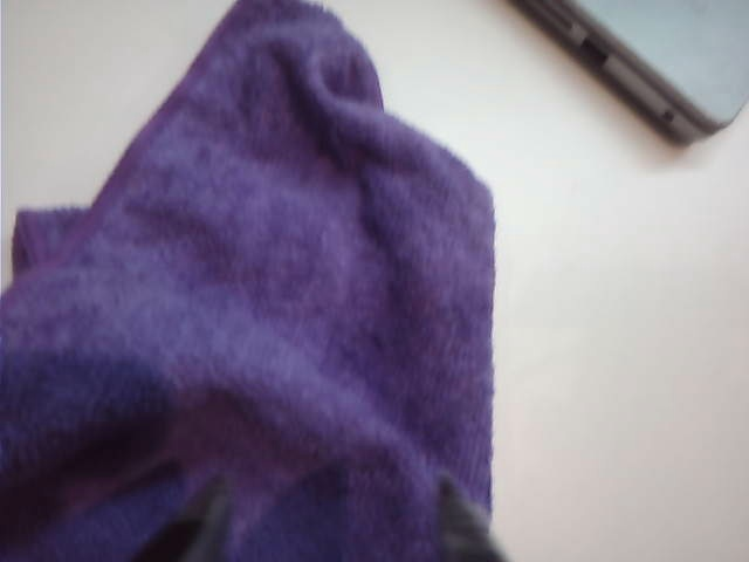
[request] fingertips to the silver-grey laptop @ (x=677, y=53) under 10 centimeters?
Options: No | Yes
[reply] No
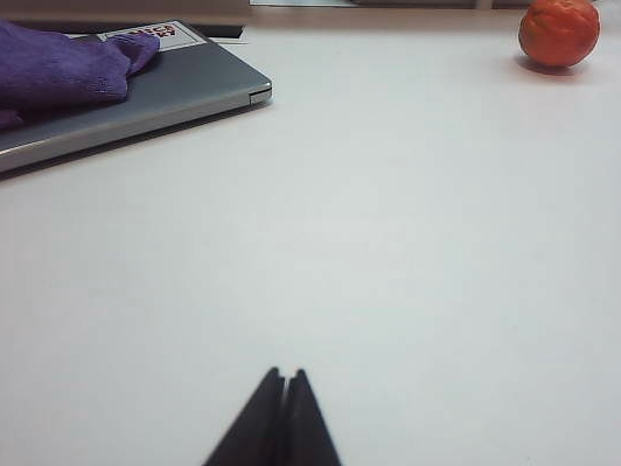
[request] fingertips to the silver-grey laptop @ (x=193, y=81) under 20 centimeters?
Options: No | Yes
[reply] No
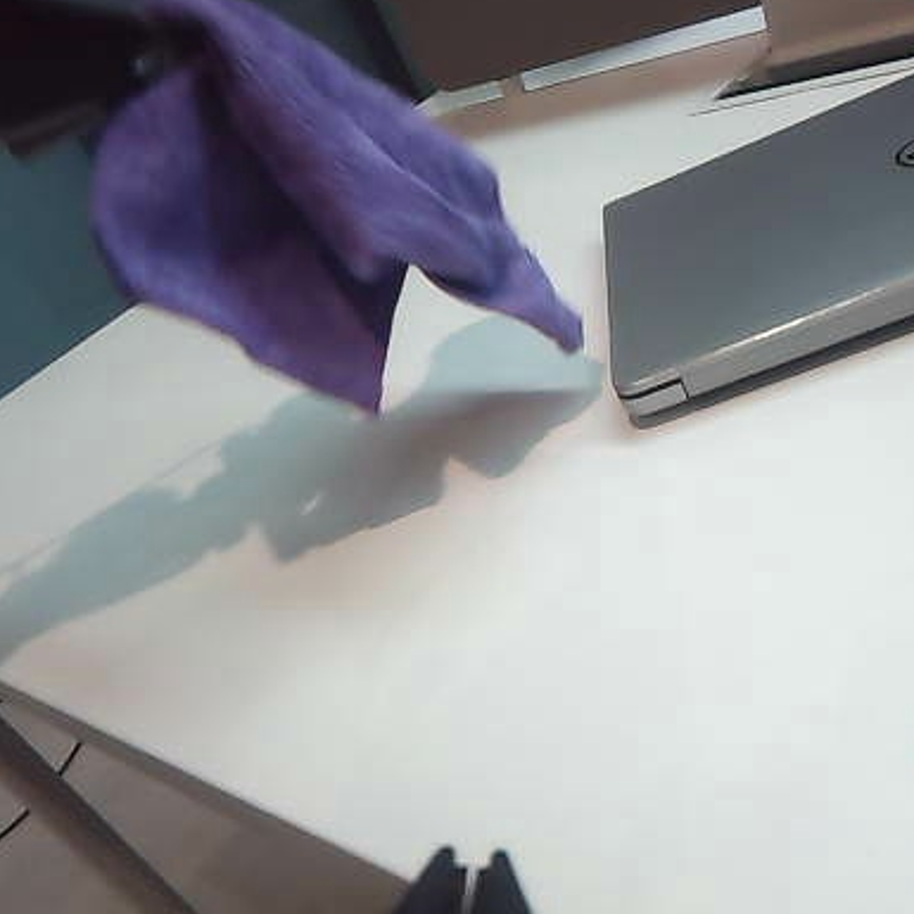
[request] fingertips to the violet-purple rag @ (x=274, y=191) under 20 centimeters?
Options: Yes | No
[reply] No
